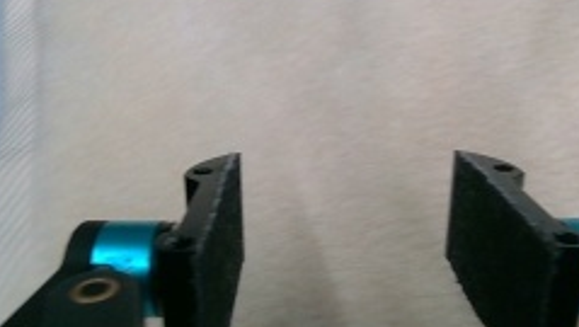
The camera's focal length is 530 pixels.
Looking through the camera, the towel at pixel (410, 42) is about 17cm away.
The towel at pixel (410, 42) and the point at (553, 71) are 4cm apart.
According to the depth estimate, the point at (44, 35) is 20cm from the camera.
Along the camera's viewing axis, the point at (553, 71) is 16cm out.
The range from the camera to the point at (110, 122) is 17cm.
